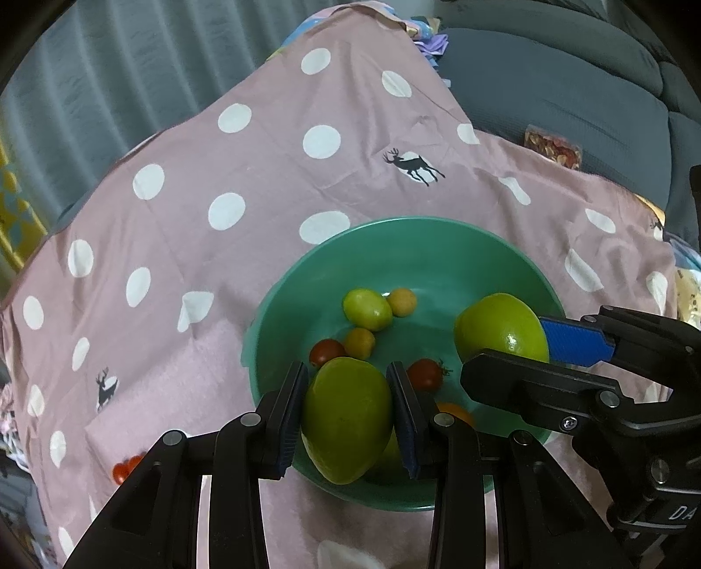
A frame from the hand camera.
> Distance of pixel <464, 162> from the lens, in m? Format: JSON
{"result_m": 0.412}
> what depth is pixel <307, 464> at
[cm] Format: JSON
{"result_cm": 12.0}
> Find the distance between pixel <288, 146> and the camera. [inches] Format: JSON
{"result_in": 16.2}
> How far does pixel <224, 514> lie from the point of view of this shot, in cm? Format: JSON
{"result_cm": 4.1}
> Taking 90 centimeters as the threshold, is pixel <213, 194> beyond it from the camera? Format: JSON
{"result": false}
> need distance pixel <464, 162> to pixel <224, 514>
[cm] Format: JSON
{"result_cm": 53.1}
